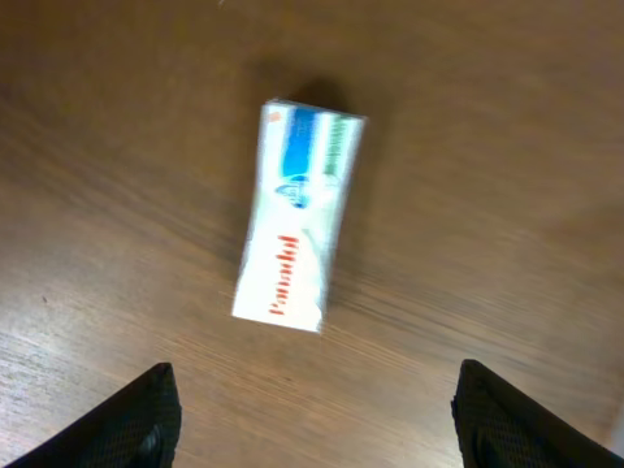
Q1. How far off is the spot at (307, 434) from whoever took this picture?
[A] 3.2 cm [B] 13.7 cm [C] 28.5 cm [D] 6.6 cm
A1. [C] 28.5 cm

Q2. Looking at this photo, what's the depth of the white toothpaste box at (295, 215)?
[A] 15.0 cm [B] 10.1 cm [C] 33.1 cm [D] 22.3 cm
A2. [D] 22.3 cm

Q3. Depth estimate for the spot at (138, 92), please.
[A] 37.5 cm [B] 56.3 cm [C] 25.0 cm
A3. [C] 25.0 cm

Q4. How far does the spot at (190, 39) lie from the point of view of this shot?
[A] 37.4 cm [B] 24.3 cm
A4. [B] 24.3 cm

Q5. What is the Euclidean distance between the spot at (375, 294) and the white toothpaste box at (295, 215)?
[A] 2.8 cm [B] 4.7 cm [C] 8.0 cm [D] 1.6 cm
A5. [C] 8.0 cm

Q6. What's the distance to the spot at (375, 294) from the camera position?
[A] 12.3 cm [B] 2.7 cm [C] 26.4 cm [D] 5.7 cm
A6. [C] 26.4 cm

